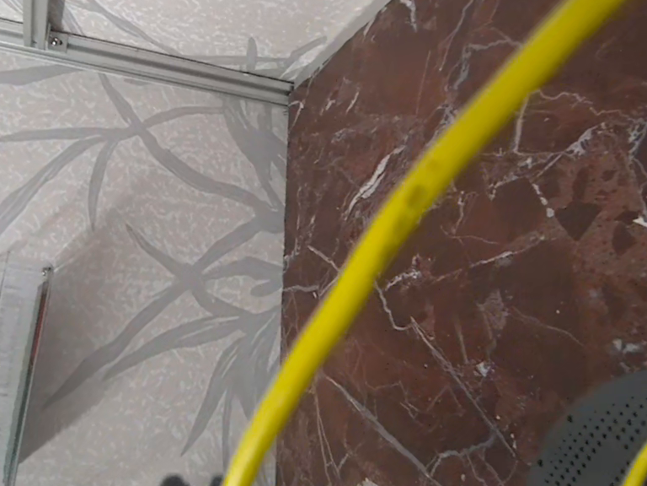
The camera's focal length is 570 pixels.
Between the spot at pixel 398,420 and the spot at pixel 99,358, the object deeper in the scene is the spot at pixel 99,358.
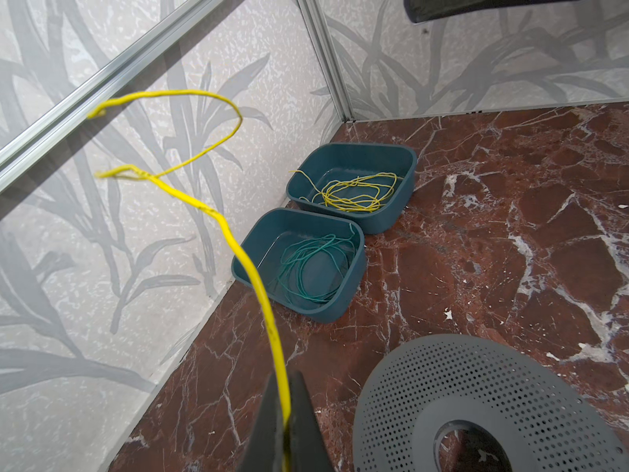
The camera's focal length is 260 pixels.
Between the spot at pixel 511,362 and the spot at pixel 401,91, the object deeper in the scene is the spot at pixel 401,91.
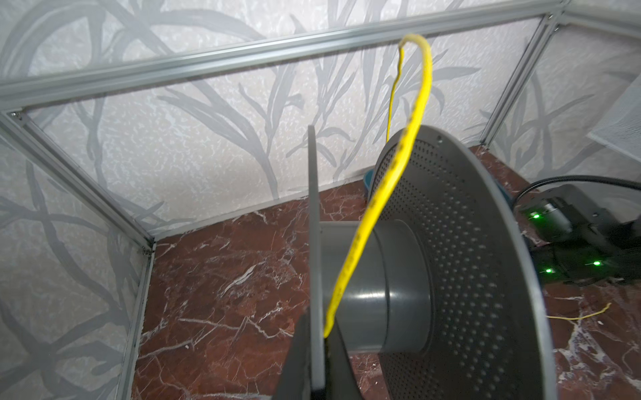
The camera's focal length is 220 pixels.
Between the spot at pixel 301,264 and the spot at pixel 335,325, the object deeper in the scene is the spot at pixel 301,264.
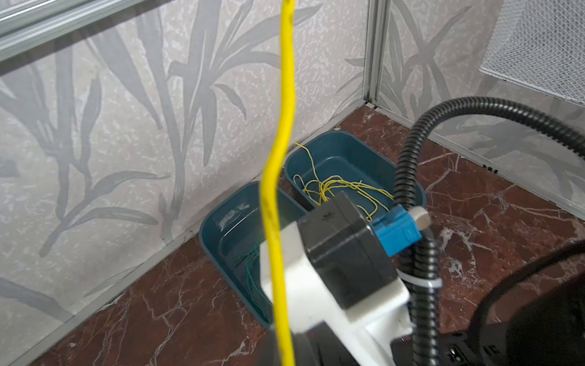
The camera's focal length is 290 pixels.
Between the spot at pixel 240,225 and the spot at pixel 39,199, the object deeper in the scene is the spot at pixel 240,225.
